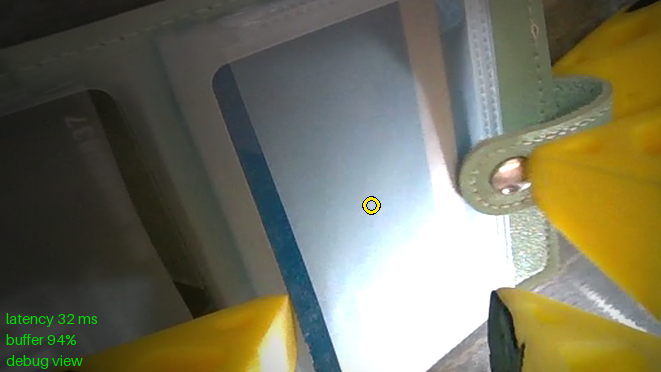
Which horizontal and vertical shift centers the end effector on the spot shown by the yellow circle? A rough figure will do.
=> Left: 5mm, up: 11mm.
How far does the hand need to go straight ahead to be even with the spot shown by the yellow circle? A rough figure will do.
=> 19mm.
